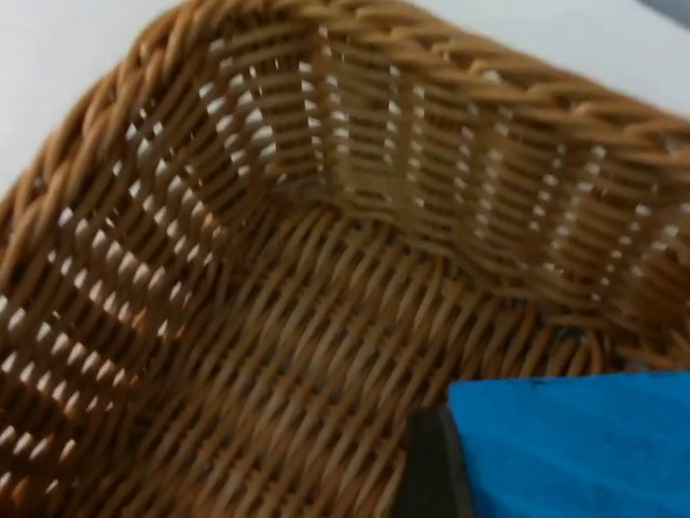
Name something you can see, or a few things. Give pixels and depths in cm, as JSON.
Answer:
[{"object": "basket floor", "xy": [302, 357], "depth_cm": 18.1}, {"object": "blue cube", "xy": [571, 444], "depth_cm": 9.9}]

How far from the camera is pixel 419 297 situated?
18.6 cm

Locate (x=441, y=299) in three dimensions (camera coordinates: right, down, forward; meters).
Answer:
(0.027, 0.006, 0.185)

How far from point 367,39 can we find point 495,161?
0.042 meters

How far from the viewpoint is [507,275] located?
0.592 feet

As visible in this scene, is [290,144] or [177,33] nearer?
[177,33]

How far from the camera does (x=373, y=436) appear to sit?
0.563 feet

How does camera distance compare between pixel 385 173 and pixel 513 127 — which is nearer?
pixel 513 127

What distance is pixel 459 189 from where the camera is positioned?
170 millimetres

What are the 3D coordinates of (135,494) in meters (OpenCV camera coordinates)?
(-0.055, 0.057, 0.173)

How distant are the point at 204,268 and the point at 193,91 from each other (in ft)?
0.164

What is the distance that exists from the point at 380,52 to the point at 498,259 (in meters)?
0.064

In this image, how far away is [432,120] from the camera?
0.526 feet

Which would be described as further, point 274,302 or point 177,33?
point 274,302

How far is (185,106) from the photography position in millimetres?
163

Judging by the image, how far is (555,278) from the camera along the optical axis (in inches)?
6.77

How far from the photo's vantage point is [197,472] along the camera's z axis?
17.3cm
